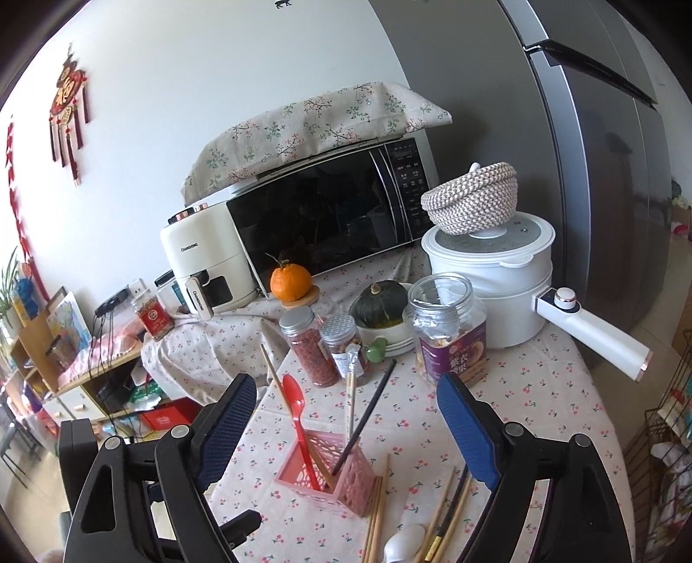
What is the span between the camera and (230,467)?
355mm

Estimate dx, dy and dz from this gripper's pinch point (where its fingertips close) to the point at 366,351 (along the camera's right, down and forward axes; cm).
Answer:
(2.8, 3.8, 28.7)

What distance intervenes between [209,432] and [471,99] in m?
0.728

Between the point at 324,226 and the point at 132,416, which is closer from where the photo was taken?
the point at 324,226

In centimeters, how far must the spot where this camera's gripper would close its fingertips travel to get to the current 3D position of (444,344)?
21.9

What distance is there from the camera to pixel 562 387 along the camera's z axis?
282mm

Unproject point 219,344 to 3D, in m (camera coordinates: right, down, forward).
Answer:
(-0.337, 0.104, 0.640)

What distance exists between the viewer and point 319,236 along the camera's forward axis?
1.878 ft

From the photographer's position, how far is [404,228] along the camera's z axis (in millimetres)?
581

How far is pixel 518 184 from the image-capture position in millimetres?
457

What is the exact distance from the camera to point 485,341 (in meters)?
0.334

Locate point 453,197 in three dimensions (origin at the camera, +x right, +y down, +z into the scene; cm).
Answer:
(15.2, -15.4, 34.0)

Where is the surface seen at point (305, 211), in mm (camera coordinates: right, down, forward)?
(-91, -199, 540)

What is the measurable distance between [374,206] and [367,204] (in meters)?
0.015

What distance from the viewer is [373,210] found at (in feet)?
1.834

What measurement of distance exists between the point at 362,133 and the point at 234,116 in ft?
1.726

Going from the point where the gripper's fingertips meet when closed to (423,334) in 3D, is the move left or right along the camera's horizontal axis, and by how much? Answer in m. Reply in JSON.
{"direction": "right", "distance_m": 0.095}

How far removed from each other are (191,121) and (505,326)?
1053 mm

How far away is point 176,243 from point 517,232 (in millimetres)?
741

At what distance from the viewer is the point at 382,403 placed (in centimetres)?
39.6

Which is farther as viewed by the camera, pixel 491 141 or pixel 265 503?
pixel 491 141

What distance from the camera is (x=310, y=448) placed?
0.875ft

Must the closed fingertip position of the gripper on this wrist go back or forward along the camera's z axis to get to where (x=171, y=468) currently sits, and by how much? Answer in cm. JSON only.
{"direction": "back", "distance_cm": 7.6}

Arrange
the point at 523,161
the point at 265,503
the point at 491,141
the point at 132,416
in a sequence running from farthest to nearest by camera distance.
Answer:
the point at 132,416
the point at 491,141
the point at 523,161
the point at 265,503

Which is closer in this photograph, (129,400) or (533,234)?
(533,234)

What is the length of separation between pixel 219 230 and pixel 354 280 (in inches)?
14.53

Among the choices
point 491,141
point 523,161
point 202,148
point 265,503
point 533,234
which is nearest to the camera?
point 265,503
